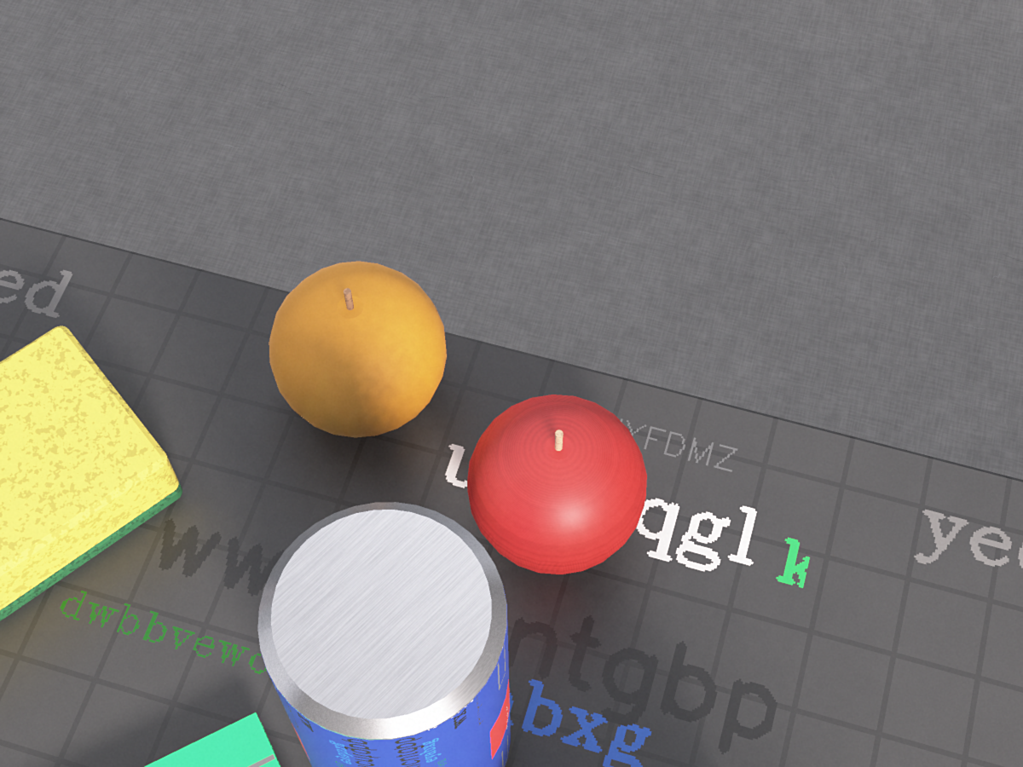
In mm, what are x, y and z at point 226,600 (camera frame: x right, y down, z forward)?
(-99, 75, 535)

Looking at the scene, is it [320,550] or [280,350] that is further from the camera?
[280,350]

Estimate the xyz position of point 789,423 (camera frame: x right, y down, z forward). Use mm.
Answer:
(102, 15, 566)

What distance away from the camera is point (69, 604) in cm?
53.4

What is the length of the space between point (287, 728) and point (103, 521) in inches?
3.75

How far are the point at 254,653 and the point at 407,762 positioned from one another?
12.7cm

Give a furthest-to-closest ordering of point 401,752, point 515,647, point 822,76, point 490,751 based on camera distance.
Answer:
point 822,76, point 515,647, point 490,751, point 401,752

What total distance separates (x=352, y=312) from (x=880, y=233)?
110.5 cm

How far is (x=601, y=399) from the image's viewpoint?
57.1cm

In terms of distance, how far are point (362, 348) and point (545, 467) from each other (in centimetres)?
7.6

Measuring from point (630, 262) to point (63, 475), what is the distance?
1043 millimetres

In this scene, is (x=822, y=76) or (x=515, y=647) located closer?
(x=515, y=647)

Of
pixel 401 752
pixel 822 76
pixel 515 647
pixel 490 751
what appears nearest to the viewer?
pixel 401 752

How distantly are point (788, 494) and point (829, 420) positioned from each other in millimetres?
906

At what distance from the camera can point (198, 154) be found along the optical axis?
5.211 ft

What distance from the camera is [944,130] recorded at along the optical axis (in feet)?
5.237

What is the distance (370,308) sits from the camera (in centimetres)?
52.4

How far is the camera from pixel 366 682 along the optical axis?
1.295ft

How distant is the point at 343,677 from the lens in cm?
39.5

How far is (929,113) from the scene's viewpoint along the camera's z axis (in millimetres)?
1607

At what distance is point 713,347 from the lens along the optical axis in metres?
1.475

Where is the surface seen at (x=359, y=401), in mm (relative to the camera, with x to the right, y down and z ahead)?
(-52, 6, 524)
